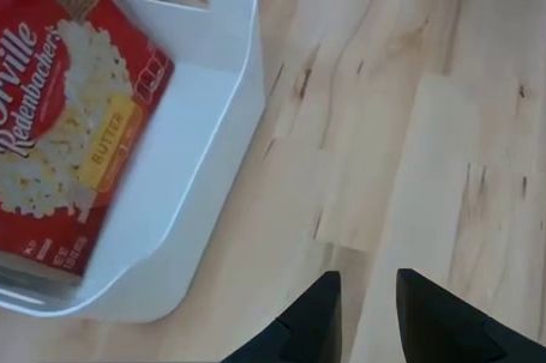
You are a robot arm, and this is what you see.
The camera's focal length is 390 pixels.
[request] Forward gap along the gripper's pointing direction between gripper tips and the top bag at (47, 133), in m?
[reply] approximately 0.108 meters
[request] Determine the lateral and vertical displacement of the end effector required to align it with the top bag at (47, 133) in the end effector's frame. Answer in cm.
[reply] 16.0 centimeters left, 2.9 centimeters up
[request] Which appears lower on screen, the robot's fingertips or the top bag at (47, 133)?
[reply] the robot's fingertips
